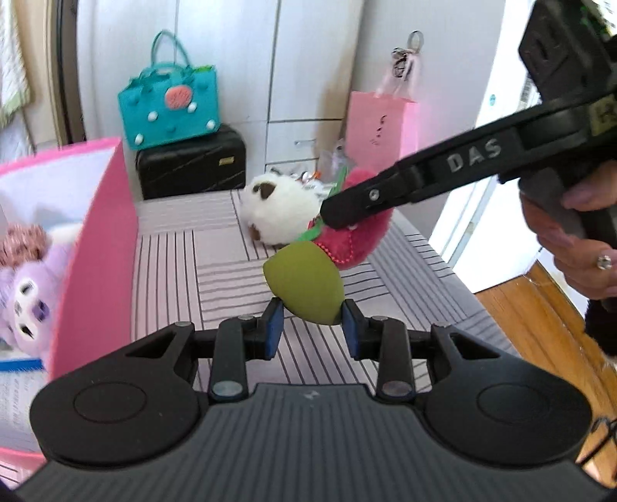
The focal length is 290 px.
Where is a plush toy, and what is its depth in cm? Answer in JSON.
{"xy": [277, 209], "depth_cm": 27.3}
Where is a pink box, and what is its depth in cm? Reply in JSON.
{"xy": [80, 182], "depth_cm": 23.3}
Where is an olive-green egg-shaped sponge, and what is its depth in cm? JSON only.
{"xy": [300, 274], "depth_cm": 14.7}
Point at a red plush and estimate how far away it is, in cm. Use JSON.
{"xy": [348, 248], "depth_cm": 17.4}
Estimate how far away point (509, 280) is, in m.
1.337
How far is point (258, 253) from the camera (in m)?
0.300
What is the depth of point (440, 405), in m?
0.052
